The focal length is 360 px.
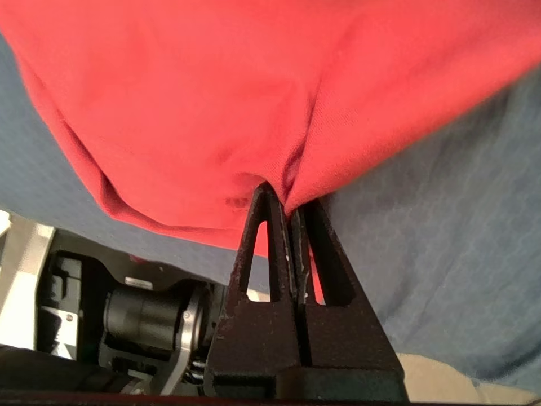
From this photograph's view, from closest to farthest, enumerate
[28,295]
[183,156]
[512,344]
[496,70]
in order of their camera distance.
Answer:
[496,70], [183,156], [512,344], [28,295]

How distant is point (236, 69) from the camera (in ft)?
0.369

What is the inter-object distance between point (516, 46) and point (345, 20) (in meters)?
0.047

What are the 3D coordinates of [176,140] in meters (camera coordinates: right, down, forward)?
(-0.033, -0.022, 0.124)

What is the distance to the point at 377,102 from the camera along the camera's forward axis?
107mm

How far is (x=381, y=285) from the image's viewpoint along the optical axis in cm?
14.9

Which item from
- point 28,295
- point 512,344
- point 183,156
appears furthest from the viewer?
point 28,295

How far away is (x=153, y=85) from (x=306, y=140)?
0.179 feet

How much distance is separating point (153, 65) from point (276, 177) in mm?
54

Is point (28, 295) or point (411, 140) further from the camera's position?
point (28, 295)

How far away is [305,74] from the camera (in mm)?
111

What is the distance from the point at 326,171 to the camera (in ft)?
0.363

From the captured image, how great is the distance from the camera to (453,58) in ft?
0.343

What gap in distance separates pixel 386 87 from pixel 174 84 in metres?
0.066

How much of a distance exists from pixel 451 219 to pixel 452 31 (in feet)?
0.204

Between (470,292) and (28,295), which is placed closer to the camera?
(470,292)

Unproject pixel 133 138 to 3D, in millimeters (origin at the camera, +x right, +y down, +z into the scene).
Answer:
(-49, -23, 126)

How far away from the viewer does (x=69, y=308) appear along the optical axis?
1.877 ft

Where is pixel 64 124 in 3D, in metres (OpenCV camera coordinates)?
(-0.074, -0.028, 0.126)

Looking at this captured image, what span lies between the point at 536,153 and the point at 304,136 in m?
0.076

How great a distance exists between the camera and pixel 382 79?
10.6 cm

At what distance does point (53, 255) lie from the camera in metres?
0.531

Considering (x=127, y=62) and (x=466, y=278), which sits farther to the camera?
(x=466, y=278)
